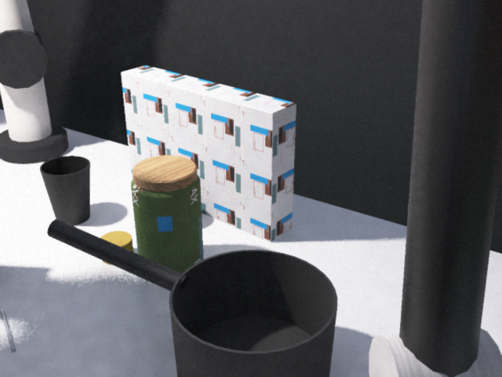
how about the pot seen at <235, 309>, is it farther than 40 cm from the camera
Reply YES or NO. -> YES.
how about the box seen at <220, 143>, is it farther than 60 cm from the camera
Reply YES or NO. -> YES.
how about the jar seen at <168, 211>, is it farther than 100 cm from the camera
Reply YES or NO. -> NO.
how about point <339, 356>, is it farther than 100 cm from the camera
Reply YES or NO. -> NO.
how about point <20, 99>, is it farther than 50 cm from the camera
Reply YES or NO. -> YES.
